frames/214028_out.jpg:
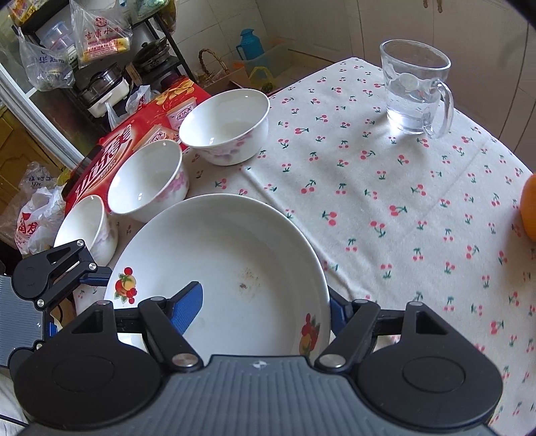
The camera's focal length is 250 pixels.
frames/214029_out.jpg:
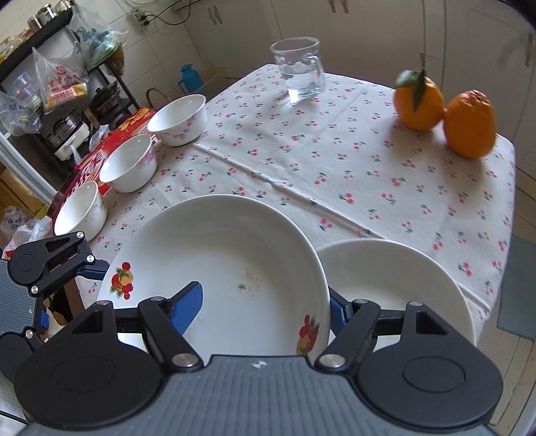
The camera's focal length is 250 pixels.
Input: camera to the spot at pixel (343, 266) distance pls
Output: The camera is 7.6 inches from the spot at pixel (343, 266).
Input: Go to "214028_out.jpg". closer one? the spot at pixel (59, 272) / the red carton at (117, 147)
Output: Looks like the spot at pixel (59, 272).
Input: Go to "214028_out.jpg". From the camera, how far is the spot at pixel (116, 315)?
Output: Depth: 3.2 inches.
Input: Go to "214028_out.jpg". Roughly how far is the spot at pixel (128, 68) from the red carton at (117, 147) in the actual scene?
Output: Close to 32.6 inches.
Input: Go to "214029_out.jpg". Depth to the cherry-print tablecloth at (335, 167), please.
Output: The depth is 11.1 inches.
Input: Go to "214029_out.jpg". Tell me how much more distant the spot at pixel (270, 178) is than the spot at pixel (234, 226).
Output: I'd say 5.4 inches.
